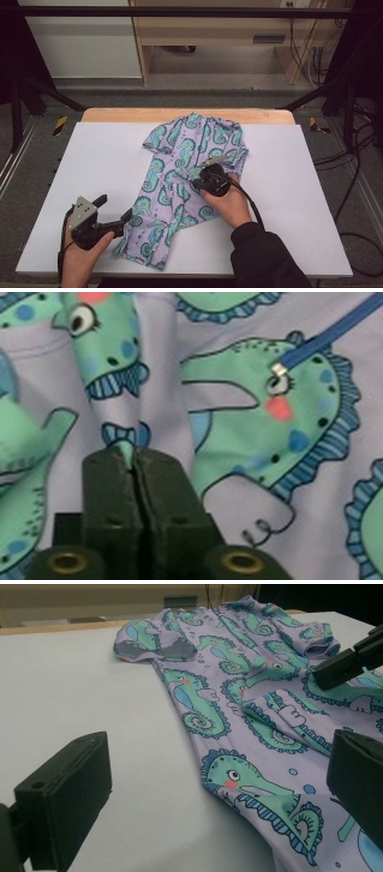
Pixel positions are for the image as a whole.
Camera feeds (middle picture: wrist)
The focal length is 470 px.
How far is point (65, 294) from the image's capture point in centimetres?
11.7

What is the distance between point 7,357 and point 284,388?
8.4cm

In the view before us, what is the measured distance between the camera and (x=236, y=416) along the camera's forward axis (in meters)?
0.138

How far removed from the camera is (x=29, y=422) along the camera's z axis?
0.389 feet

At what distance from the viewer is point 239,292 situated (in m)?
0.163

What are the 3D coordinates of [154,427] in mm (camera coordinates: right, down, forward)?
(-9, -2, 109)

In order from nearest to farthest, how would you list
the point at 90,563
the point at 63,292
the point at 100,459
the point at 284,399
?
1. the point at 90,563
2. the point at 100,459
3. the point at 63,292
4. the point at 284,399

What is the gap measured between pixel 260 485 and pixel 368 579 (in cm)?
3.3

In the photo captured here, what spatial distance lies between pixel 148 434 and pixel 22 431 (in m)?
0.035

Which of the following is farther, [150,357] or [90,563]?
[150,357]

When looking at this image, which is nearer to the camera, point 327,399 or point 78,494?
point 78,494

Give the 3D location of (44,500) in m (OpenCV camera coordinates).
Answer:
(-0.039, 0.017, 0.120)

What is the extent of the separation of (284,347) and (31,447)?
8.2cm

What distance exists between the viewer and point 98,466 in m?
0.092

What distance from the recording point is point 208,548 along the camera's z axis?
0.075 metres

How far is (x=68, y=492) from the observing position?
121 mm

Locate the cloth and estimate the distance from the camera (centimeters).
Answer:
(118,338), 10.9 centimeters

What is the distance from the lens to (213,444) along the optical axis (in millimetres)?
133
